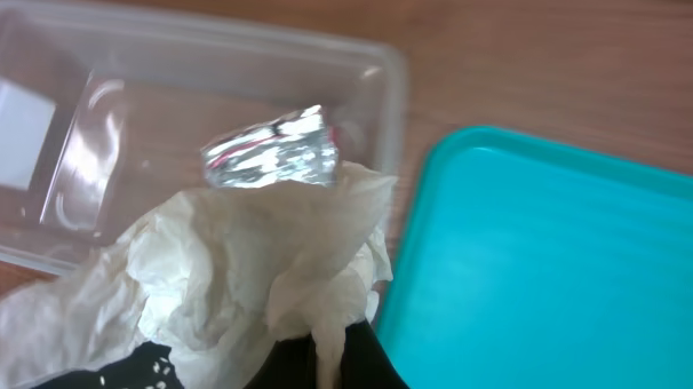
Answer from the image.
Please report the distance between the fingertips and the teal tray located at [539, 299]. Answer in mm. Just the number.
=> 267
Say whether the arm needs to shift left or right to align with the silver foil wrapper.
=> left
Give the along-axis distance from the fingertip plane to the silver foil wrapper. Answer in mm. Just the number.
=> 195
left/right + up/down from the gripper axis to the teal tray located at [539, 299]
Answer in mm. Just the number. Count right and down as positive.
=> (169, 140)
